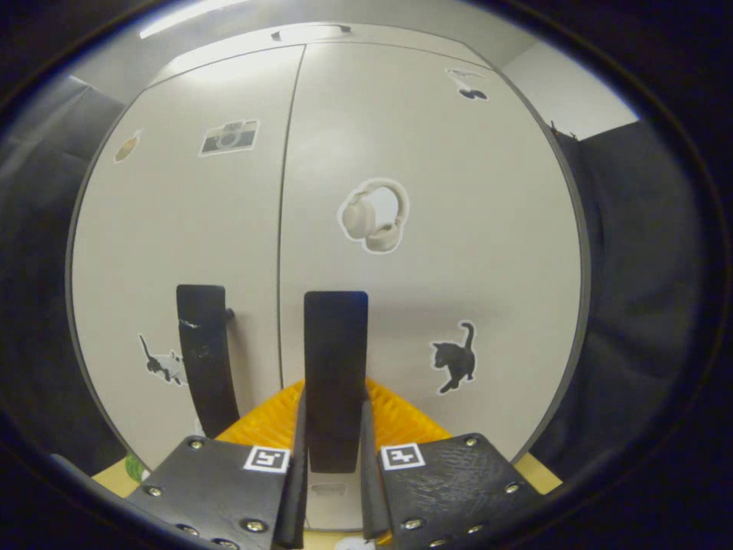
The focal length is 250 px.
**Give me the range from the camera to the surface at [243, 224].
A: 15 centimetres
B: 8 centimetres
C: 27 centimetres**
A: 15 centimetres

**Along the viewing direction, how far away is the surface at [448, 368]?
A: 9 centimetres
B: 51 centimetres
C: 16 centimetres
D: 28 centimetres**
C: 16 centimetres

**Let me know the depth of the surface at [436, 332].
A: 16 centimetres
B: 27 centimetres**
A: 16 centimetres

**what is distance of the surface at [147, 218] to the camera
A: 14 centimetres
B: 9 centimetres
C: 7 centimetres**
A: 14 centimetres

**What's the depth to the surface at [321, 192]?
A: 21 centimetres
B: 15 centimetres**
B: 15 centimetres

**Find the real distance, not the image one, between the surface at [448, 368] and the surface at [321, 192].
A: 16 centimetres
B: 31 centimetres**
A: 16 centimetres

